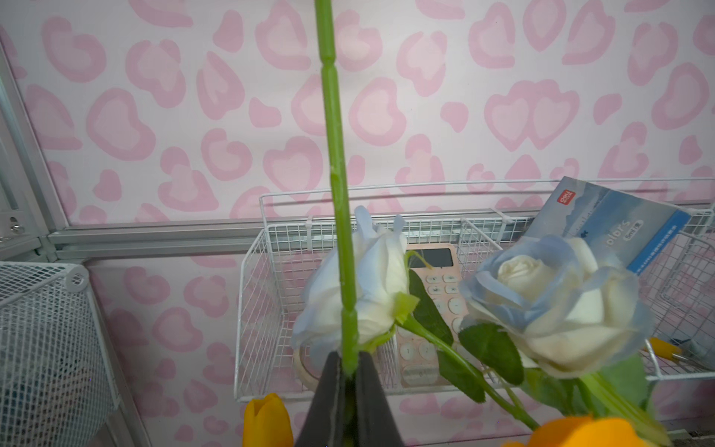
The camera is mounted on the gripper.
[request] Now find how far pixel (211, 331) is from pixel (63, 56). Answer in m. Tell me briefly.
[reply] About 0.344 metres apart.
[request] distance from camera to pixel (501, 315)? Answer in m. Tell me briefly.
[reply] Its depth is about 0.116 metres.
[request] what depth is pixel (63, 56) at
Answer in m. Tell me briefly.
[reply] 0.257 metres from the camera.
[request] Is pixel (227, 420) nearer the camera than pixel (188, 295), or is it the reverse? Tell me briefly.
[reply] That would be pixel (188, 295).
[request] From this vantage point, how far off is pixel (211, 331)? Answer in m. Tell me briefly.
[reply] It's 0.369 metres away.
[request] Range to pixel (189, 161)? Answer in m. Tell me briefly.
[reply] The camera is 0.297 metres from pixel (189, 161).
[request] Tell me the distance from the viewpoint to pixel (266, 107). Answer in m. Tell me briefly.
[reply] It's about 0.287 metres away.
